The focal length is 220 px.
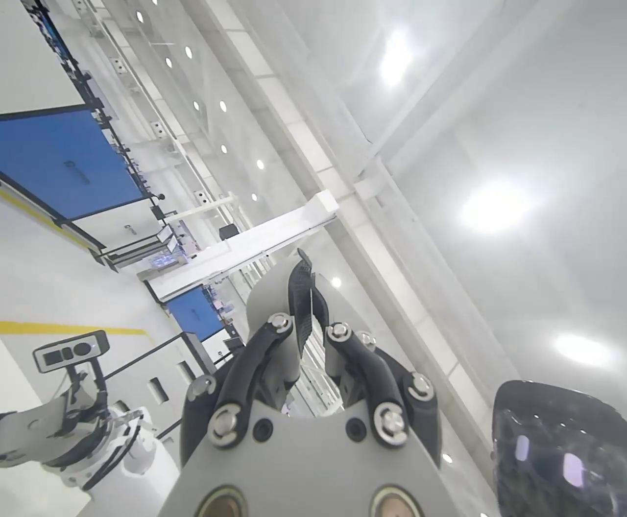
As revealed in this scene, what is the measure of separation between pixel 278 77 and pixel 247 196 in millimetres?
2143

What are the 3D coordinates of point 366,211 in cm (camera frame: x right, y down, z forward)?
(97.4, -79.7, 343.0)

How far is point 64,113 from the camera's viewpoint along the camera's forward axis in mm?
1377

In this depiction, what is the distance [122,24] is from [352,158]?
16.715ft

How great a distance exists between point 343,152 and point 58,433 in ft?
11.927

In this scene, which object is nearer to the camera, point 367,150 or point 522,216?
point 522,216

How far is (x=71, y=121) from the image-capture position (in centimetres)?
142.7

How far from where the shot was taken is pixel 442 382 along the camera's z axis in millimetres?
3503

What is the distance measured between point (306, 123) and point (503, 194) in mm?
2819

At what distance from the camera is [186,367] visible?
3.162 ft

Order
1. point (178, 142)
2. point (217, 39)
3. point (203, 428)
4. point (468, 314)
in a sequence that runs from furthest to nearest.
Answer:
point (178, 142)
point (217, 39)
point (468, 314)
point (203, 428)

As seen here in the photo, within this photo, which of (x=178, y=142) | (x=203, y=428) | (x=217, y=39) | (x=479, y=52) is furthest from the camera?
(x=178, y=142)

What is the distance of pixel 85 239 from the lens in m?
2.198

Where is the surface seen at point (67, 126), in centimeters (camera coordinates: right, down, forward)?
(-155.8, -88.9, 143.5)

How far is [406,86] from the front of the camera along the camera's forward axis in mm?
2381

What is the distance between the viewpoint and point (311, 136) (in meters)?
3.476

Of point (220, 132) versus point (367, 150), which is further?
point (220, 132)

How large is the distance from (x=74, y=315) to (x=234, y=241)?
6.661ft

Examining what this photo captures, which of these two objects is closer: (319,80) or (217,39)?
(319,80)

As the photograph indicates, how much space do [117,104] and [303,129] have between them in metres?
3.286

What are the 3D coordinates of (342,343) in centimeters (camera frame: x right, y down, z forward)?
(1.4, 3.1, 8.2)

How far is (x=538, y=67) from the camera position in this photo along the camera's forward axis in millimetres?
1804

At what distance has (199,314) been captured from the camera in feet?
11.611
